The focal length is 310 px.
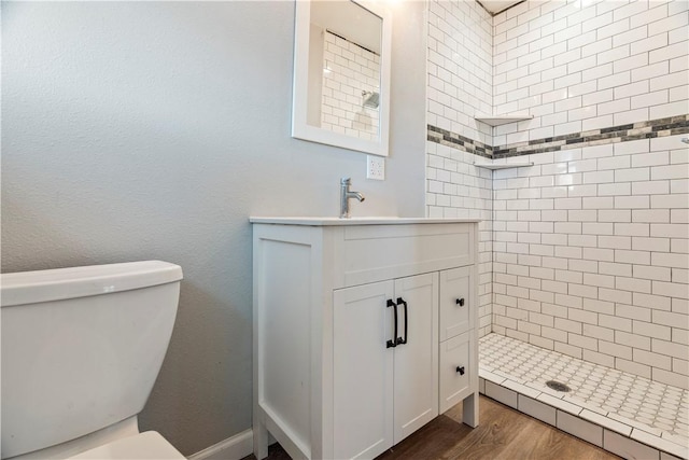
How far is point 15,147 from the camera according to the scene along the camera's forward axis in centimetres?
83

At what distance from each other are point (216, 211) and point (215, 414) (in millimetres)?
762

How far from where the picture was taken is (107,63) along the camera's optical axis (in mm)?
951

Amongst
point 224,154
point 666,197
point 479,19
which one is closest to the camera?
point 224,154

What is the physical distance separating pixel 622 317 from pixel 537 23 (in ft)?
6.63

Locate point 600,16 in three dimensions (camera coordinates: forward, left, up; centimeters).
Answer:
(193, -158, 131)

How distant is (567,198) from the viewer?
2068mm

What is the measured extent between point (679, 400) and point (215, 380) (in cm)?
221

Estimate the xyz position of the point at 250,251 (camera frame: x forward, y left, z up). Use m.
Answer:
(1.25, 0.38, -0.09)

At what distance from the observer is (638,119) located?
180cm

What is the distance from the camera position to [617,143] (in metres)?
1.87

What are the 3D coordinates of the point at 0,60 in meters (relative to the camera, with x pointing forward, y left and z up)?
(0.81, 0.89, 0.44)

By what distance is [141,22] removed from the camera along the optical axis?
1007 millimetres

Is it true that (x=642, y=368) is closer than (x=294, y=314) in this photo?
No

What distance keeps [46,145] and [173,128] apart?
33cm

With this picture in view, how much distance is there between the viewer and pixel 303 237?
98 centimetres

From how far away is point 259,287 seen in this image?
1210 mm

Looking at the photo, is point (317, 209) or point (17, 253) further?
point (317, 209)

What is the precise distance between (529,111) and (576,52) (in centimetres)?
41

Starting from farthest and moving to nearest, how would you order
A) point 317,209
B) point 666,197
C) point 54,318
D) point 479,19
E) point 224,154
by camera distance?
point 479,19 → point 666,197 → point 317,209 → point 224,154 → point 54,318

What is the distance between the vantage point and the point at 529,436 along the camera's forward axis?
1.39 metres

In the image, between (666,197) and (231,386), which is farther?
(666,197)

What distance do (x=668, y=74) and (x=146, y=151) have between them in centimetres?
259
